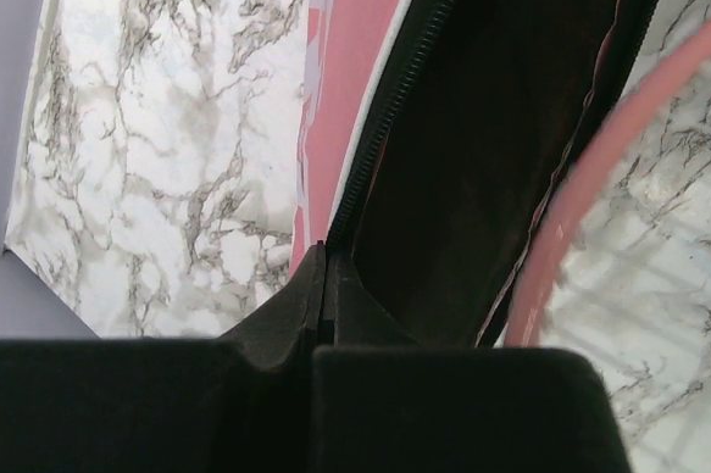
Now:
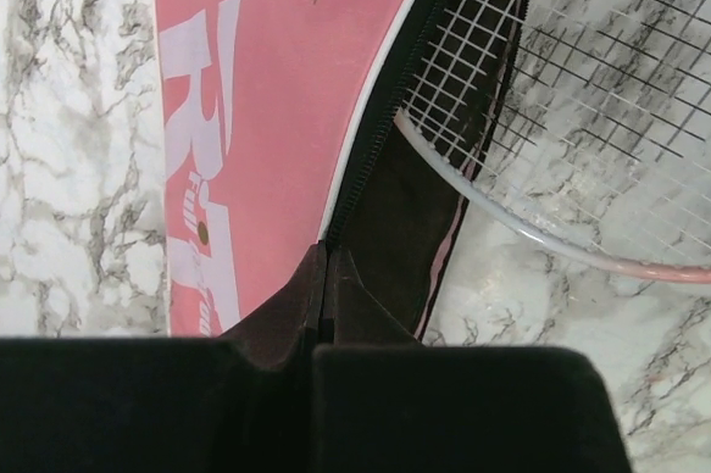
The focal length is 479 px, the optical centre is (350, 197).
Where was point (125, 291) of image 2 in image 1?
[216, 277]
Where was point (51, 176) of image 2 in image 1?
[154, 153]
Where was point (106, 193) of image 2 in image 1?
[207, 177]
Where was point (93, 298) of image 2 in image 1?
[184, 278]
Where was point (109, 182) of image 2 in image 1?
[211, 167]
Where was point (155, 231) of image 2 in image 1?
[254, 222]
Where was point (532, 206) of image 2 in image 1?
[702, 255]
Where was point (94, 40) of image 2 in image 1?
[211, 18]
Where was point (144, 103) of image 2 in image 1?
[257, 89]
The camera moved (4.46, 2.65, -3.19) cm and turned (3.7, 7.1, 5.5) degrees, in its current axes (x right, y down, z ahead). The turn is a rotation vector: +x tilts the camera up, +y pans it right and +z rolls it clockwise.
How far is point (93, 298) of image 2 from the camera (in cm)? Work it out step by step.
Match in image 1: (184, 278)
Lens distortion: small
With the camera's turn undone = (184, 278) rotated by (-3.7, -7.1, -5.5) degrees = (122, 335)
Parallax in y = 335 − 298 = 37 px
Pixels from centre = 335 − 197 = 138 px
Depth = (focal length × move down − pixels from centre × move ahead) / parallax = (479 × 2.65 − 138 × (-3.19)) / 37 = (1269.35 − (-440.22)) / 37 = 1709.57 / 37 = 46.2 cm
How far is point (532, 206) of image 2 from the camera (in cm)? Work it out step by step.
Match in image 1: (702, 255)
Lens distortion: small
With the camera's turn undone = (702, 255) rotated by (-3.7, -7.1, -5.5) degrees = (625, 252)
Parallax in x = 625 − 532 = 93 px
Pixels from centre = 625 − 350 = 275 px
Depth = (focal length × move right − pixels from centre × move ahead) / parallax = (479 × 4.46 − 275 × (-3.19)) / 93 = (2136.34 − (-877.25)) / 93 = 3013.59 / 93 = 32.4 cm
